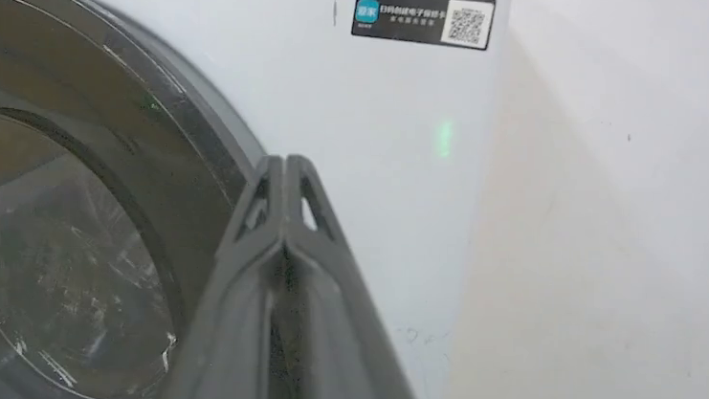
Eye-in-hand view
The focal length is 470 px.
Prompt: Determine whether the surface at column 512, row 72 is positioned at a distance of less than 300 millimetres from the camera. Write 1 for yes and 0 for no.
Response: 0

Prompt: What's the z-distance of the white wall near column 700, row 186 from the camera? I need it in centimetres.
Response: The camera is 73.4 centimetres from the white wall near column 700, row 186.

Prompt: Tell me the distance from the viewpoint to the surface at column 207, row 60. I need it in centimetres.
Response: 24.7 centimetres from the camera.

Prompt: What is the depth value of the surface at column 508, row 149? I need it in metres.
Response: 0.745 metres.

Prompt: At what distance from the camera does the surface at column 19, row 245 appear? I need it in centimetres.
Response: About 34.7 centimetres from the camera.

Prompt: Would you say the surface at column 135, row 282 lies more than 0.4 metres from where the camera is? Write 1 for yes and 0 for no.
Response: 0

